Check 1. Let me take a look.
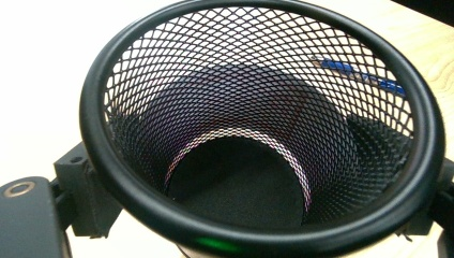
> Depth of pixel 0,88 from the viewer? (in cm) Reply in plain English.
It's about 25.5 centimeters away.
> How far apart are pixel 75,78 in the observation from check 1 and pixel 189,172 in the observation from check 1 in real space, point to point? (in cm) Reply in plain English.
Close to 21.5 centimeters.
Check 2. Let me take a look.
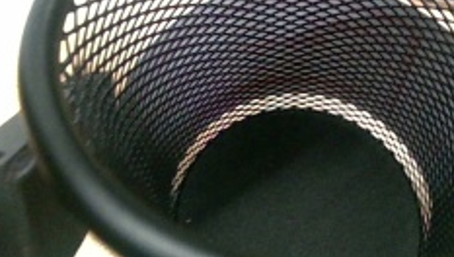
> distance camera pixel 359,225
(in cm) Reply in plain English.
Approximately 13.7 centimeters.
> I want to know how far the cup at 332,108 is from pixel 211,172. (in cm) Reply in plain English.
It comes to 5.2 centimeters.
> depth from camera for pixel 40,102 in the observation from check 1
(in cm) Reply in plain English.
Looks like 24.5 centimeters.
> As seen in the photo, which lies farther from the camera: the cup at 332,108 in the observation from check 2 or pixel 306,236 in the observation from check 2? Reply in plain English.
Probably the cup at 332,108 in the observation from check 2.
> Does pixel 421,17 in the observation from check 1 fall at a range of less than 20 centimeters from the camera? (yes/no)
no
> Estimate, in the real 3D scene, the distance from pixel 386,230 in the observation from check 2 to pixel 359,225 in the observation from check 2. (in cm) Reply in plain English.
I'd say 0.9 centimeters.
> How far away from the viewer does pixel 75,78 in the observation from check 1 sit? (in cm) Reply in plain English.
Roughly 27.2 centimeters from the viewpoint.
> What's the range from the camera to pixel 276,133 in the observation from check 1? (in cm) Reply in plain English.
Pixel 276,133 in the observation from check 1 sits about 15.7 centimeters away.
